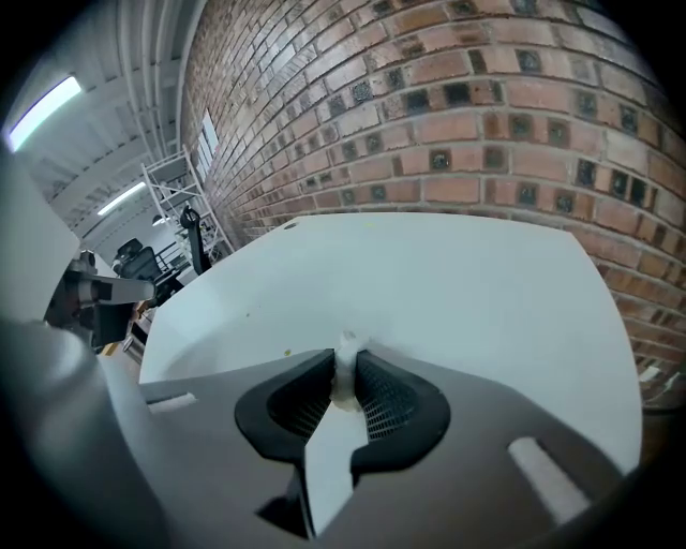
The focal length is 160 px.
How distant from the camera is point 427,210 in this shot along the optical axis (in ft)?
1.084

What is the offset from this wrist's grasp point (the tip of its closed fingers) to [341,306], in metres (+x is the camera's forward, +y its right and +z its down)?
(0.062, 0.004, -0.014)

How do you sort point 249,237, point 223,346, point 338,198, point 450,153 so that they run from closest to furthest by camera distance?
point 223,346, point 450,153, point 338,198, point 249,237

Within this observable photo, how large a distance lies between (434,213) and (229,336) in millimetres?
419

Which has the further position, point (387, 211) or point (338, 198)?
point (338, 198)

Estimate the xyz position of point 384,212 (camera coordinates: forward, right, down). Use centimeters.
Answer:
(38.7, 10.1, -14.4)

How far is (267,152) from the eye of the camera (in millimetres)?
530

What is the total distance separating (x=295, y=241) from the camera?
37.8 cm

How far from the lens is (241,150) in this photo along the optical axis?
2.057ft

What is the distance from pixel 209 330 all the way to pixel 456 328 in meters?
0.297

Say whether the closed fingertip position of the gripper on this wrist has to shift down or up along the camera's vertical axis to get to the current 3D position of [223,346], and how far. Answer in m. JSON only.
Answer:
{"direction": "down", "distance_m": 0.039}

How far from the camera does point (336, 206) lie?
1.626ft

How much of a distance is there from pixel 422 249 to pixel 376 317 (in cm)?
13.1

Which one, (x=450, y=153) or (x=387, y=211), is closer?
(x=450, y=153)

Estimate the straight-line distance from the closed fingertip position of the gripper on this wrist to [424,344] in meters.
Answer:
0.070

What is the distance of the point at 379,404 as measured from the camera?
7.3 cm

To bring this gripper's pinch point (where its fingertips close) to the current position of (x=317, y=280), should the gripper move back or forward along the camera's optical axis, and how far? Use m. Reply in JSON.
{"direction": "forward", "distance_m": 0.112}

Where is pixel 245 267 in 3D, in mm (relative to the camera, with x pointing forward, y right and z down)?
(333, -224, -5)

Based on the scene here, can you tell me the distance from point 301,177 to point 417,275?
523 mm

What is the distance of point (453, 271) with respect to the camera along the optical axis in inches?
6.39

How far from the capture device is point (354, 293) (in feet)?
0.589

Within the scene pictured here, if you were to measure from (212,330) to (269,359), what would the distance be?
12.6 centimetres

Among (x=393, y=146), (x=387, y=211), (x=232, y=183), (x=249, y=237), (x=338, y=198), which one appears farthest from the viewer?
(x=249, y=237)

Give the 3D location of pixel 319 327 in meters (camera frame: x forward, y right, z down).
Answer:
(0.152, -0.024, 0.057)

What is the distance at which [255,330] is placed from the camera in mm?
167

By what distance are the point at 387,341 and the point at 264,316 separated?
0.487ft

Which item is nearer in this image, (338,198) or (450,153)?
(450,153)
